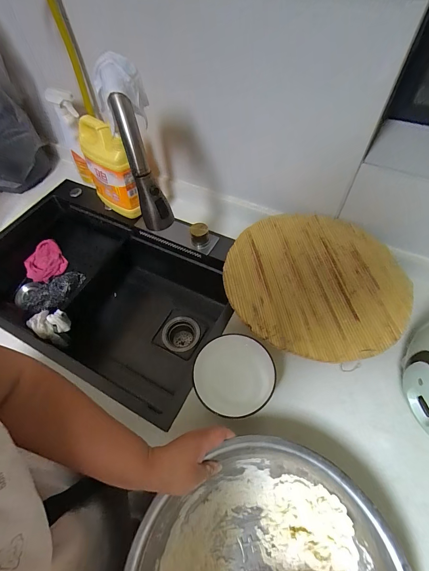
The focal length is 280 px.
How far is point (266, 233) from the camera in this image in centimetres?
61.7

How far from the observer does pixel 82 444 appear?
0.333 m

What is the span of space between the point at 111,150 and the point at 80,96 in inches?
8.60

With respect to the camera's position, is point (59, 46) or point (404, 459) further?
point (59, 46)

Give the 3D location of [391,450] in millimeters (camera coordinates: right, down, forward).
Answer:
(291, 270, 461)

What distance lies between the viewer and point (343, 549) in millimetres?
375

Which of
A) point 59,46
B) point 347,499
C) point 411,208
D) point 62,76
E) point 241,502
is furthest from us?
point 62,76

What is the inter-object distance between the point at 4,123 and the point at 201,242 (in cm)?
64.0

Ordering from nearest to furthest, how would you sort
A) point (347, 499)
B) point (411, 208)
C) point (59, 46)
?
point (347, 499) → point (411, 208) → point (59, 46)

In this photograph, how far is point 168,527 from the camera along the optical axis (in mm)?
377

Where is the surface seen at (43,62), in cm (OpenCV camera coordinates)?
(-44.3, -57.7, 72.7)

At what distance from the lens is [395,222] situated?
603 millimetres

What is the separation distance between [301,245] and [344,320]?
0.183 m

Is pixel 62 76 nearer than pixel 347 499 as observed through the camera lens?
No

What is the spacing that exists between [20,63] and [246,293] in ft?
2.937

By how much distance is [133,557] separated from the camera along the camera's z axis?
0.330 m

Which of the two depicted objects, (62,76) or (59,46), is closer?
(59,46)

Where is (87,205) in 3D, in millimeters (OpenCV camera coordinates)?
(-387, -245, 859)

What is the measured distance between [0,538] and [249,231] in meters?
0.566

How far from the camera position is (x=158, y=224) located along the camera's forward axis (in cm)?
47.9

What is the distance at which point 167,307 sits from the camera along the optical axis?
2.835 ft

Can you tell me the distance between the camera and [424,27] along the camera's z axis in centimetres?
52.1

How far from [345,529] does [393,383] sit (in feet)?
0.832
